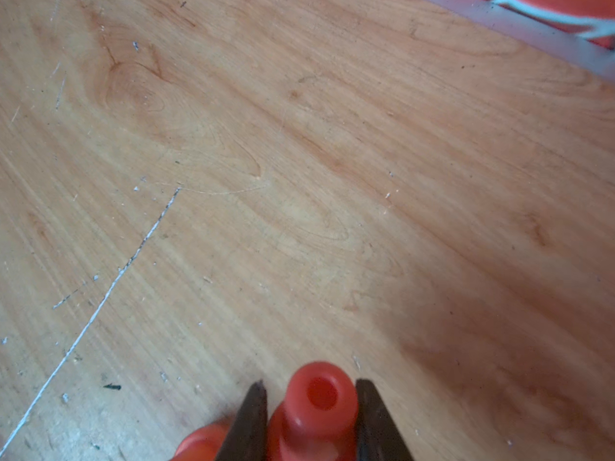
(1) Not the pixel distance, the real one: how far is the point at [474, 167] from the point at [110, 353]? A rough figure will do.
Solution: 22 cm
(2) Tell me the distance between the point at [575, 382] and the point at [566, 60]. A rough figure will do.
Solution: 16 cm
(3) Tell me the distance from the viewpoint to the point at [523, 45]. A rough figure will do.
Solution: 19 cm
